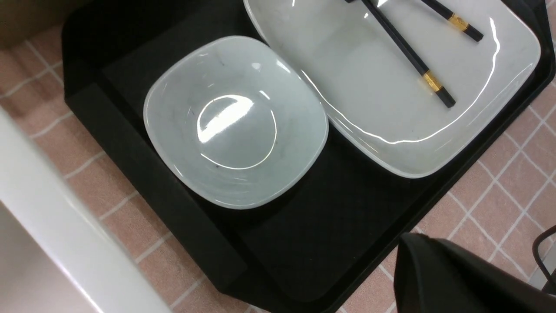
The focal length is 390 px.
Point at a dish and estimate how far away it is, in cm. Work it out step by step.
Location: (234, 115)
Endpoints: (180, 61), (290, 186)
Apparent size = √((290 − 180)² + (186 − 61)²) = 167 px
Actual size ≈ 12.8 cm
Depth = focal length × actual size / apparent size = 390 × 12.8 / 167 = 29.9 cm
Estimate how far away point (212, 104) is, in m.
0.320
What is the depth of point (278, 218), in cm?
31.0
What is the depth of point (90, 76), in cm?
28.6
